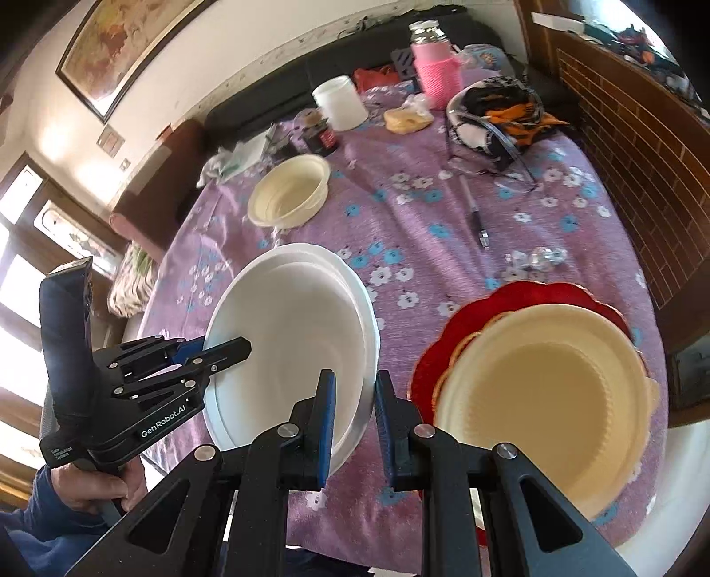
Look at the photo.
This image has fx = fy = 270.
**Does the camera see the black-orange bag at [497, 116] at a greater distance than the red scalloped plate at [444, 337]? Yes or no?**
yes

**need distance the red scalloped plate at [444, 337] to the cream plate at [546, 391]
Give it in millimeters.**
The 3D distance between the red scalloped plate at [444, 337] and the cream plate at [546, 391] comes to 90 mm.

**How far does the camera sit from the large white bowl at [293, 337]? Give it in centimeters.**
The camera is separated from the large white bowl at [293, 337] by 19.1 cm.

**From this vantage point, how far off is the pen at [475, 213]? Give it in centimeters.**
The z-distance from the camera to the pen at [475, 213] is 27.8 cm.

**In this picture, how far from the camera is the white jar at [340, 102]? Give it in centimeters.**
Relative to the camera, the white jar at [340, 102] sits at a depth of 43.6 cm.

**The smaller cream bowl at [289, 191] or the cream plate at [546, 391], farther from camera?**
From the camera's viewpoint, the farther of the smaller cream bowl at [289, 191] and the cream plate at [546, 391] is the smaller cream bowl.

